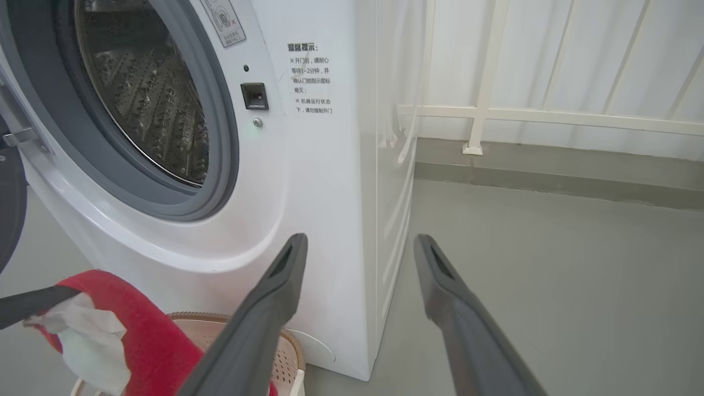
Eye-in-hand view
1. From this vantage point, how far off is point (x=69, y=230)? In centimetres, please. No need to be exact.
49 cm
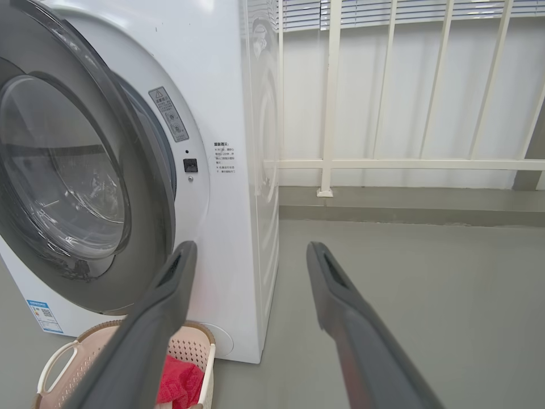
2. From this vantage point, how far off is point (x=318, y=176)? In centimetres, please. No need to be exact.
147 cm
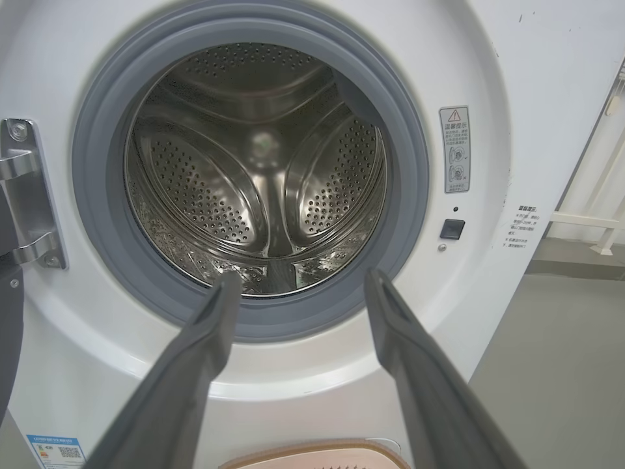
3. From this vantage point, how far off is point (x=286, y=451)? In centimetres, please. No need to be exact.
42 cm
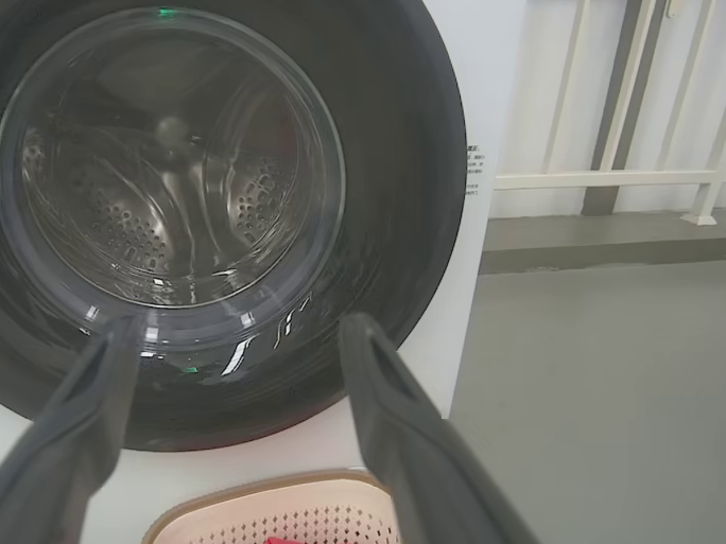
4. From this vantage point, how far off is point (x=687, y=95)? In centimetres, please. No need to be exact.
157 cm
